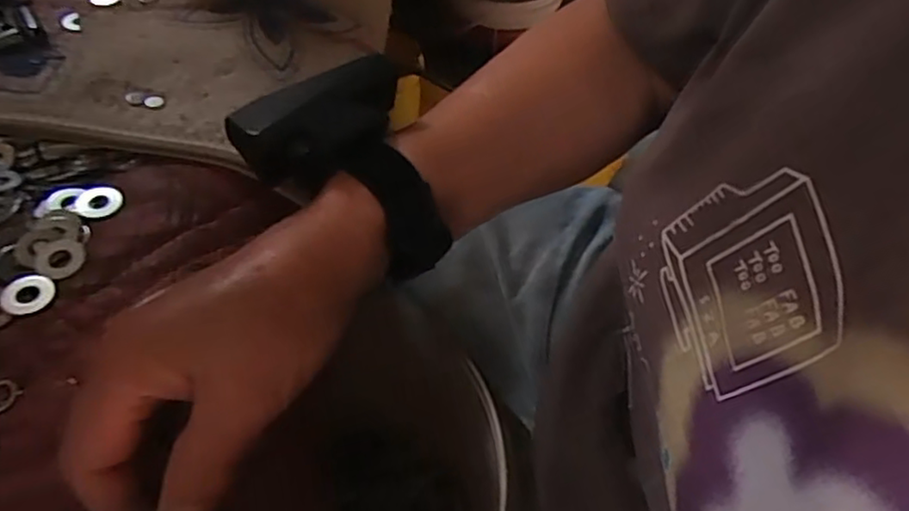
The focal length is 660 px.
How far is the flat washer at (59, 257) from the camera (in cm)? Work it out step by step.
Opposite edges: (33, 258), (85, 258)
Real span ≈ 2.6 cm
Apparent span = 85 − 33 = 52 px
Distance from the camera = focal length × real span / apparent span = 660 × 2.6 / 52 = 33.0 cm
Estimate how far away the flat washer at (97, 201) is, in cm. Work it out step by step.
Opposite edges: (72, 203), (123, 203)
Real span ≈ 2.7 cm
Apparent span = 123 − 72 = 51 px
Distance from the camera = focal length × real span / apparent span = 660 × 2.7 / 51 = 34.9 cm
